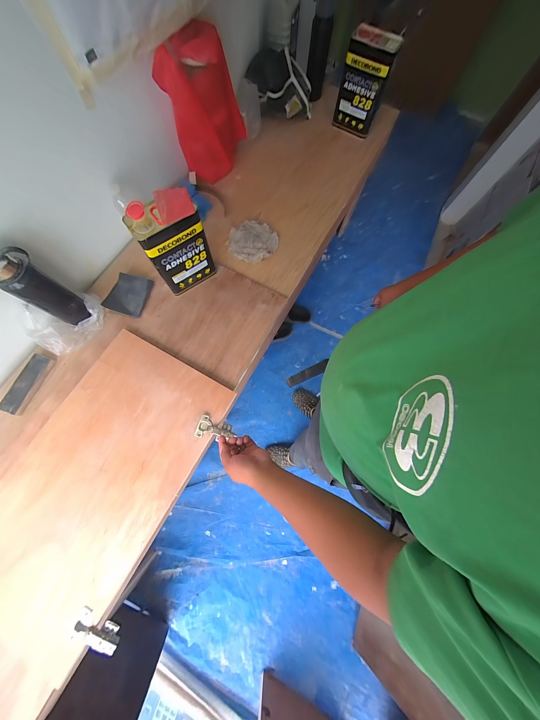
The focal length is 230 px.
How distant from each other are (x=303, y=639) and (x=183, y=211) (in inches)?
66.48

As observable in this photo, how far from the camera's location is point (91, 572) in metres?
0.54

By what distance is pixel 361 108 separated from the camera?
879 mm

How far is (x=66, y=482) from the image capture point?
58.2 cm

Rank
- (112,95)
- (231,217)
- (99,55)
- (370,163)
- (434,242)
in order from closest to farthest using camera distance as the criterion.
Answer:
(99,55) → (112,95) → (231,217) → (370,163) → (434,242)

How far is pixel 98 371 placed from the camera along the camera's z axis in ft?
2.21

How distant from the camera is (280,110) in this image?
3.083 ft

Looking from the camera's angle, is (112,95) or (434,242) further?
(434,242)

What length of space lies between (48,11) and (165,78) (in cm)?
22.3

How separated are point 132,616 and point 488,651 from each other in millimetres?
1366

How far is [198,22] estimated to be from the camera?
2.066 ft

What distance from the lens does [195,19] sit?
63.0 centimetres

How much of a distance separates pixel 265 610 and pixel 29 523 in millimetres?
1035

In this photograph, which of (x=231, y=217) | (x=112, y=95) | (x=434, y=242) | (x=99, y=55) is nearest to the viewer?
(x=99, y=55)

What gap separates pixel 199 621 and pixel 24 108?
6.376ft

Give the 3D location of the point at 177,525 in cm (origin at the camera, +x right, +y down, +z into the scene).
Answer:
(-44.7, 79.7, 111.1)

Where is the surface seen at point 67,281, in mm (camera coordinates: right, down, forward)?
(-621, -241, 705)

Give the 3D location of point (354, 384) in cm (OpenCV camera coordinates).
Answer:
(10.5, 3.1, 28.7)

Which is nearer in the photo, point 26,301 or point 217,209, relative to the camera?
point 26,301

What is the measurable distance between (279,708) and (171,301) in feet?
5.38

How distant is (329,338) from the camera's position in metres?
1.40

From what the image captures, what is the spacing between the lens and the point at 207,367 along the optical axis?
0.70 meters

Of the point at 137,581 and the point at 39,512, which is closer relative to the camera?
the point at 39,512
